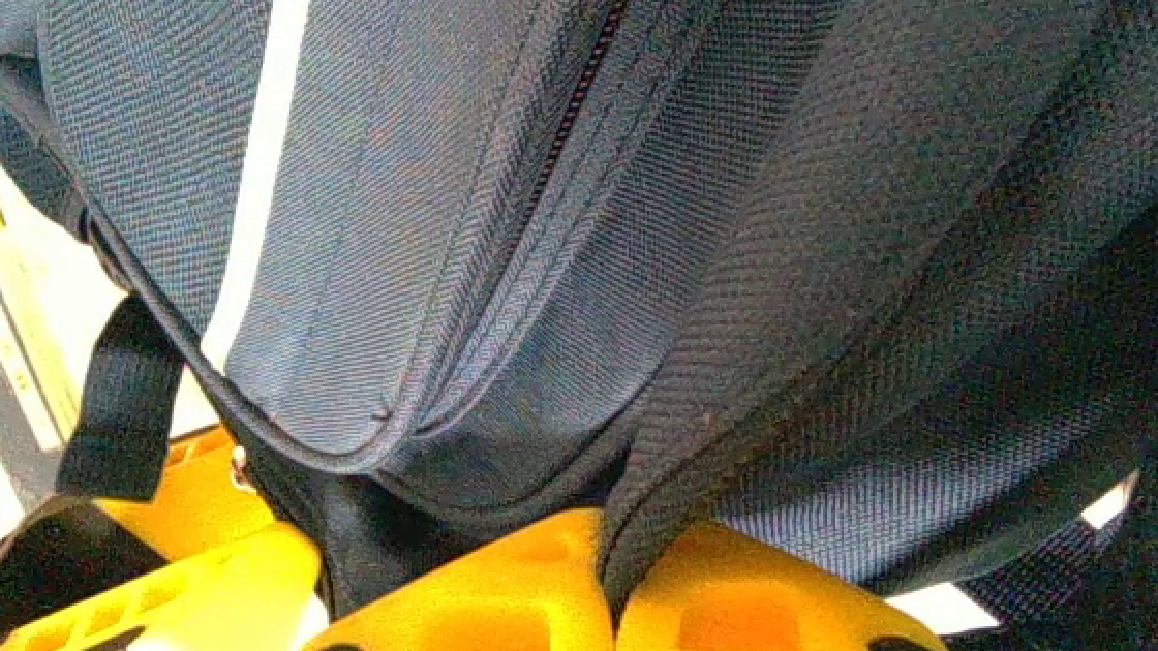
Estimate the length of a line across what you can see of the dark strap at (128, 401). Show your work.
Physical size: about 2.5 cm
Endpoints: (85, 391), (169, 412)
Size in pixels = sqrt((169 - 85)^2 + (412 - 391)^2) = 87 px
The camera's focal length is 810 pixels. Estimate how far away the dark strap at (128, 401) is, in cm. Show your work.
Distance = focal length * physical size / size in pixels = 810 * 2.5 / 87 = 23.3 cm
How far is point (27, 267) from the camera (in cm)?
37.6
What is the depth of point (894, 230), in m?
0.073
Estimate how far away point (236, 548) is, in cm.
17.8
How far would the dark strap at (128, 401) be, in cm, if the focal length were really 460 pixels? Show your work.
Distance = focal length * physical size / size in pixels = 460 * 2.5 / 87 = 13.2 cm
